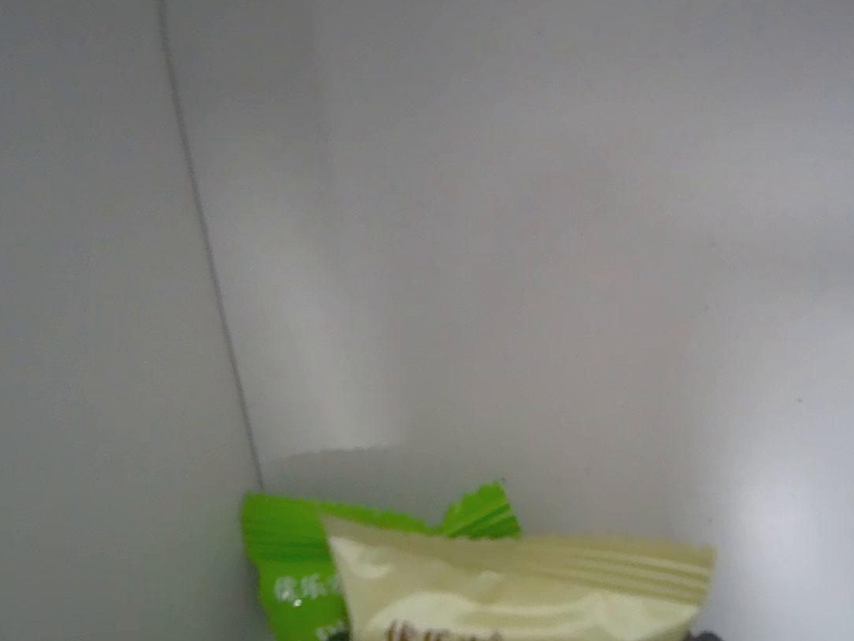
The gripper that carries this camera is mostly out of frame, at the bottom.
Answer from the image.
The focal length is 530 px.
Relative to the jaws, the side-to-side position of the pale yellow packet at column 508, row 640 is 0.1 cm right.
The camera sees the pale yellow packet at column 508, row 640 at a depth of 6.8 cm.
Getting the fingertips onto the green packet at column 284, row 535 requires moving 3.6 cm left, 1.9 cm up and 0.3 cm forward.
